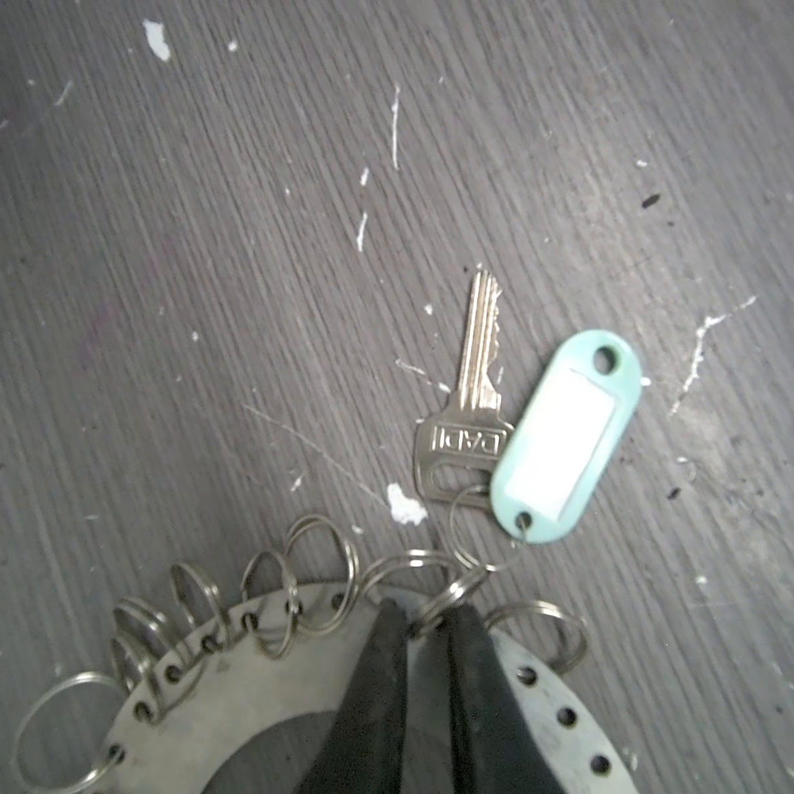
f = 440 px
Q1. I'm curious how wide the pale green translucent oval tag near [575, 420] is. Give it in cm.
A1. 2cm

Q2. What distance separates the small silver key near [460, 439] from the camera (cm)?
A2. 11cm

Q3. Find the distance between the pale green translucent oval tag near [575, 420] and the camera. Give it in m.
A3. 0.10m

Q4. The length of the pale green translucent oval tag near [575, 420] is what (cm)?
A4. 5cm

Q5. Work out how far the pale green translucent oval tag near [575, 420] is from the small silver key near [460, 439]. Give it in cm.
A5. 3cm

